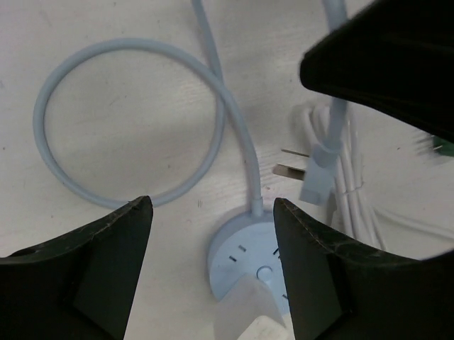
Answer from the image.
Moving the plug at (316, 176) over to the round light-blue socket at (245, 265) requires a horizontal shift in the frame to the left.
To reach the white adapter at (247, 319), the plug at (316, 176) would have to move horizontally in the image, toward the left.
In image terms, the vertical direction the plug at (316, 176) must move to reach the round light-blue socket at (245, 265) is down.
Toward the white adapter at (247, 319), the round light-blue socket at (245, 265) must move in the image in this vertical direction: down.
